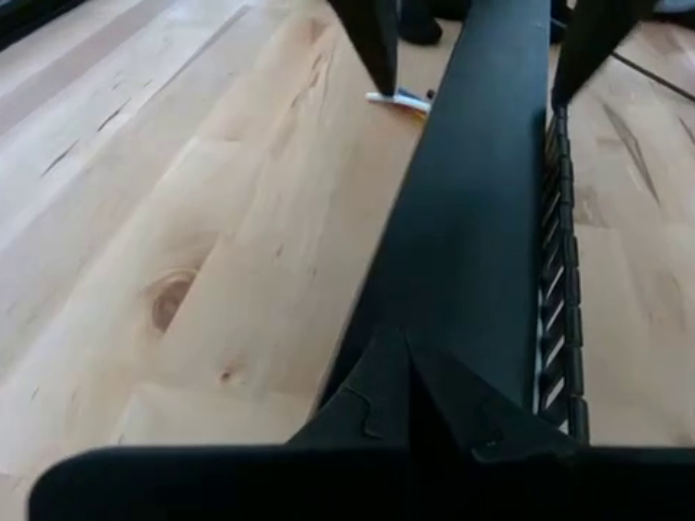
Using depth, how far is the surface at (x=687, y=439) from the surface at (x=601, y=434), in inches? 1.0 in
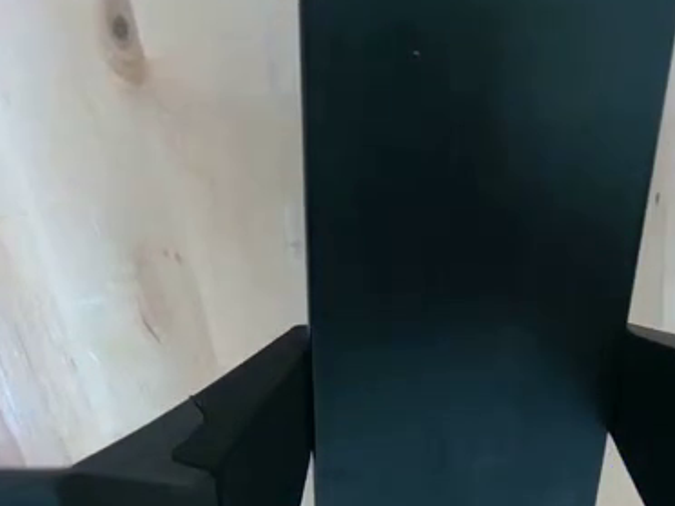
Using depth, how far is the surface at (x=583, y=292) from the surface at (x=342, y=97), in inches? 1.8 in
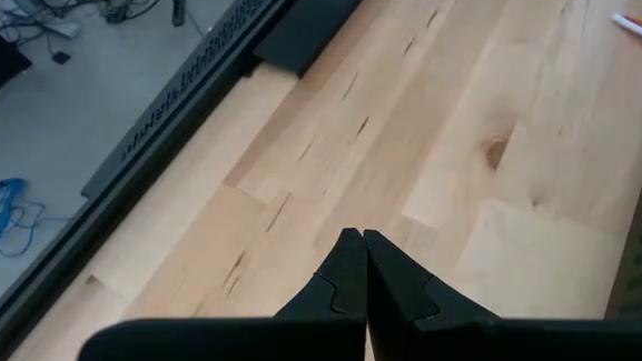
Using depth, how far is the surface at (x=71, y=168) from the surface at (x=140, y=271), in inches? 59.2 in
